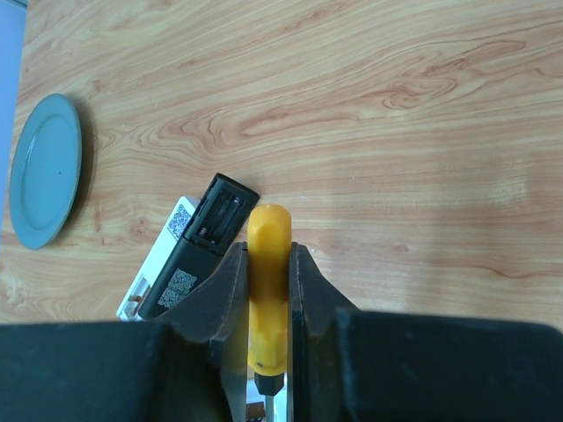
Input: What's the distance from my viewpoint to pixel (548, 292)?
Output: 7.7 inches
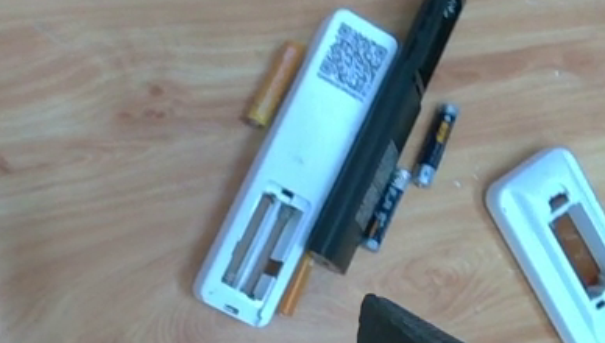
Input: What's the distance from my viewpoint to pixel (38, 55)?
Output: 11.5 inches
